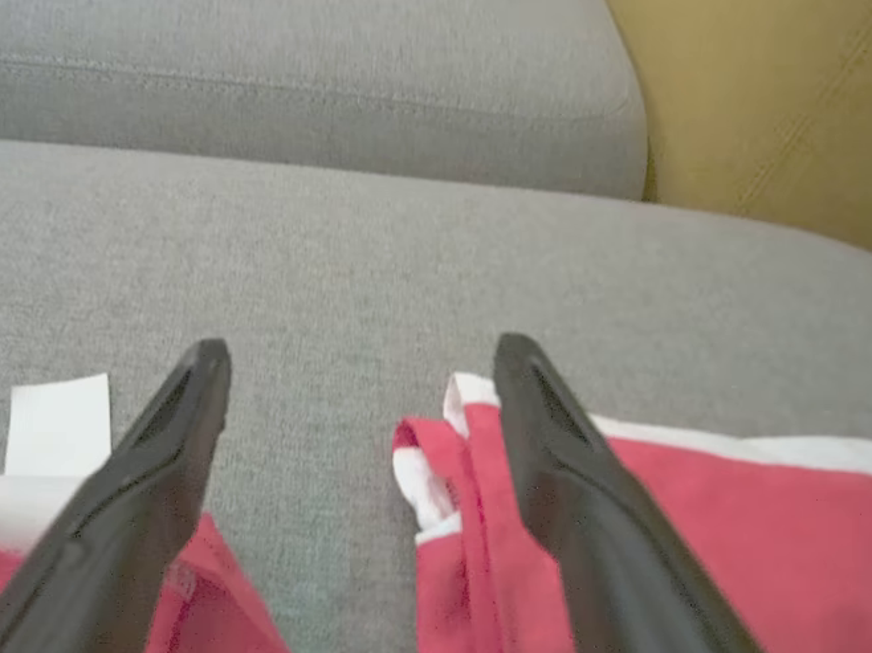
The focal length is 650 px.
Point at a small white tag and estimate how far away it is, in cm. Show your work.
Position in the image: (58, 412)
Edge pixels: (9, 426), (110, 426)
Apparent size = 110 − 9 = 101 px
Physical size ≈ 2.6 cm
Depth = focal length × physical size ÷ apparent size = 650 × 2.6 ÷ 101 = 16.7 cm
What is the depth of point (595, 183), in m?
0.418
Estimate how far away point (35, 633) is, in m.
0.062
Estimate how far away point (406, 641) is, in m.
0.149
